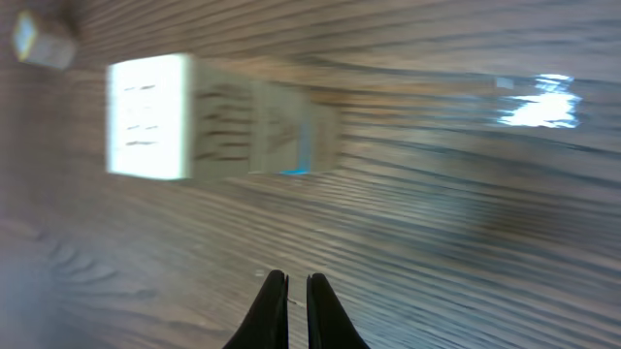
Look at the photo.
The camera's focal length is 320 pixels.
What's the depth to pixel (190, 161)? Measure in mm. 77
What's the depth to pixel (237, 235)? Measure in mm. 186
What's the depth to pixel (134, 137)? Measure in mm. 81
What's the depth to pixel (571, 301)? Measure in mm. 110
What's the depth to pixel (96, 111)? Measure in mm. 258
